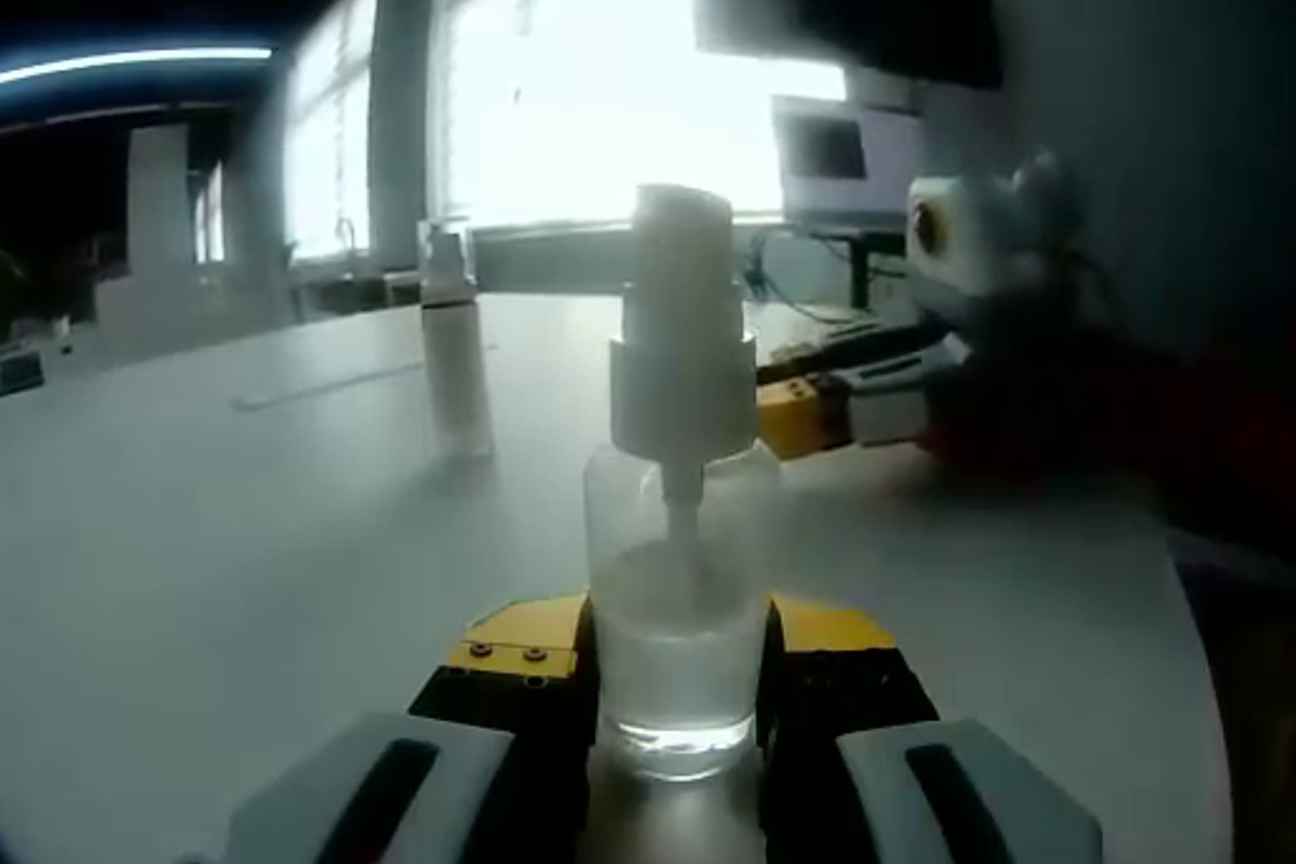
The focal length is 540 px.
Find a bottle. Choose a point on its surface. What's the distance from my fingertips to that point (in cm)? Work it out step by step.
Where the fingertips would meet: at (646, 585), depth ≈ 12.4 cm
Bottle: at (681, 491), depth ≈ 7.7 cm
Ahead = object depth - fingertip depth = 7.7 - 12.4 = -4.7 cm
Right of the fingertips ≈ 0.6 cm
Down from the fingertips ≈ -3.4 cm
Straight-line distance = √(ahead² + right² + down²) = √((-4.7)² + 0.6² + (-3.4)²) = 5.8 cm
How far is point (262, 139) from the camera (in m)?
3.41
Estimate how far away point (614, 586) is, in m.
0.09
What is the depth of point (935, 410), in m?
0.19
